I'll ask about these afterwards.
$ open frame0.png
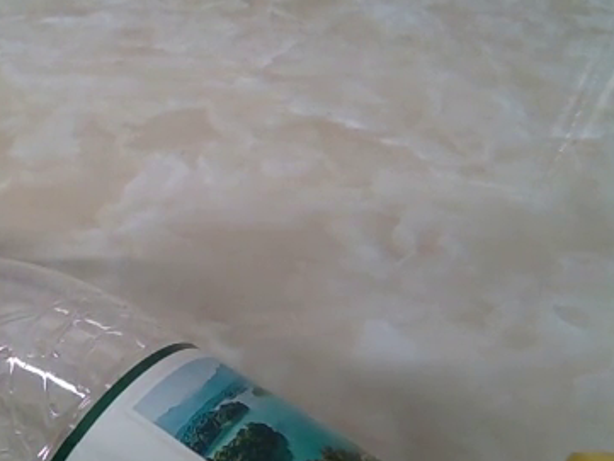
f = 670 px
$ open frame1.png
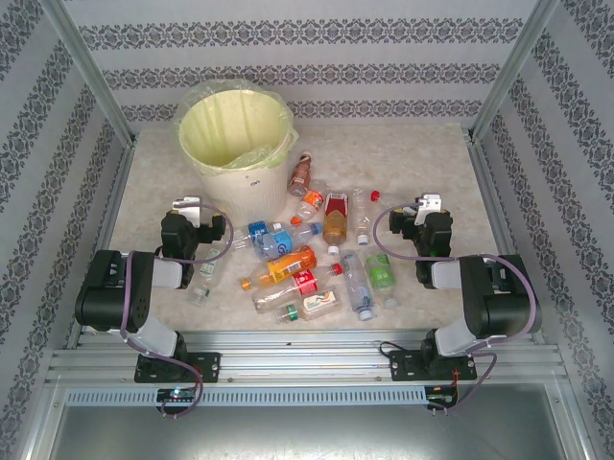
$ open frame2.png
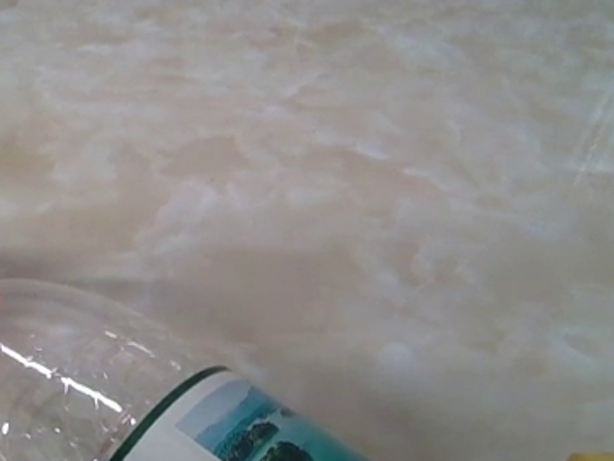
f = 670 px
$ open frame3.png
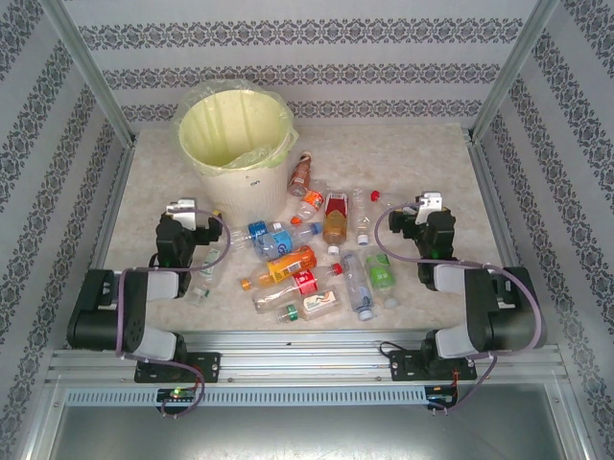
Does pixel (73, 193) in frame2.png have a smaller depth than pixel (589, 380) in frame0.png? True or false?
False
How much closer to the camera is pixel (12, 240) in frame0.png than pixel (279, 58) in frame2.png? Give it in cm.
12.3
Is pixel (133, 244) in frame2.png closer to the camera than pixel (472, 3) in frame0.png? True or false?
True
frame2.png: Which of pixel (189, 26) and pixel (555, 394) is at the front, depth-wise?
pixel (555, 394)
